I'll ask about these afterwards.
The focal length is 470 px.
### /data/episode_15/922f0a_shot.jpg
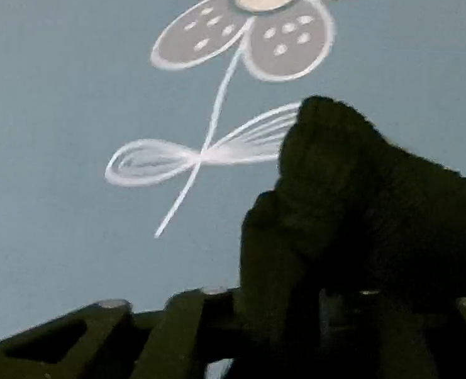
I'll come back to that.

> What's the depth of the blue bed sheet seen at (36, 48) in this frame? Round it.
The camera is 13 inches from the blue bed sheet seen at (36, 48).
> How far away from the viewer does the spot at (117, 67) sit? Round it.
About 11 inches from the camera.
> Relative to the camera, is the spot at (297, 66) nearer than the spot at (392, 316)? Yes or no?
No.
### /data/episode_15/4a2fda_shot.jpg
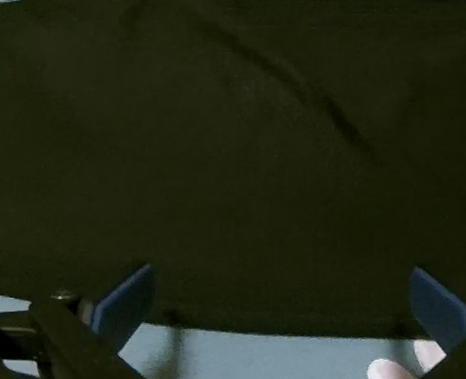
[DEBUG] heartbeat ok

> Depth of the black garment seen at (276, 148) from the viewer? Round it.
The camera is 9 inches from the black garment seen at (276, 148).
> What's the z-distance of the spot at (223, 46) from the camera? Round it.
Roughly 11 inches.
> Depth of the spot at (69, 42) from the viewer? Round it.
Roughly 11 inches.
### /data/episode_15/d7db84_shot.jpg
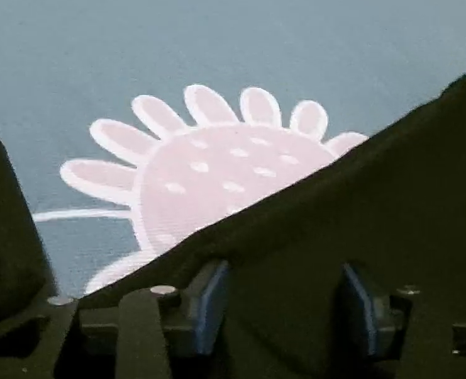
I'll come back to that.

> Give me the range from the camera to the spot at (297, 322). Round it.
Around 6 inches.
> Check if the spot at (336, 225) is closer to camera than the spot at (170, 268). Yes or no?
No.
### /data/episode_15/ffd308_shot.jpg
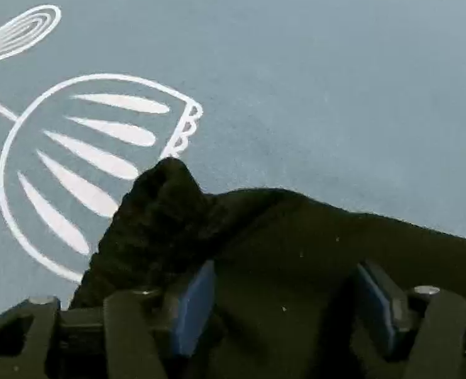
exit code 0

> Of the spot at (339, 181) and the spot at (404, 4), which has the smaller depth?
The spot at (339, 181) is closer to the camera.
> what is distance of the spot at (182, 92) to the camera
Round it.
About 9 inches.
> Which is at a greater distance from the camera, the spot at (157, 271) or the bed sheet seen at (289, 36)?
The bed sheet seen at (289, 36) is further away.
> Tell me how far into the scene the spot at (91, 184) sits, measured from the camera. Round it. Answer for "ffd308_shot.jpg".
7 inches or so.
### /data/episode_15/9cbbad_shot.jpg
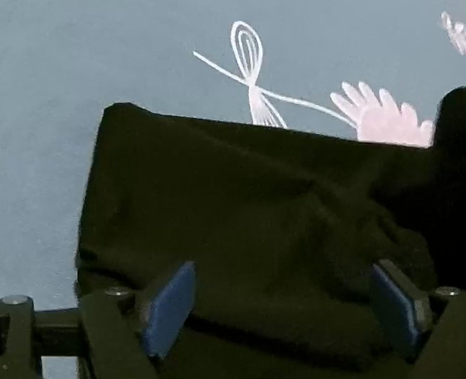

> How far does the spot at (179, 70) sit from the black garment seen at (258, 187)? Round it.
It's about 4 inches.
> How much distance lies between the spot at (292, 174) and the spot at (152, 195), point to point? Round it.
Just about 3 inches.
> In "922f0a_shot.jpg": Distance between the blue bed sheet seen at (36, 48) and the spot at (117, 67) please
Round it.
Best guess: 4 inches.
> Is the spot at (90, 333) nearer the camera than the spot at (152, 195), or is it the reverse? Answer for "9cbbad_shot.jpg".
the spot at (90, 333)
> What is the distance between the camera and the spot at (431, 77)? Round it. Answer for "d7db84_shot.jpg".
It's about 11 inches away.
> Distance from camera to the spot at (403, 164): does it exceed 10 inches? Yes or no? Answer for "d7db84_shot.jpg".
No.
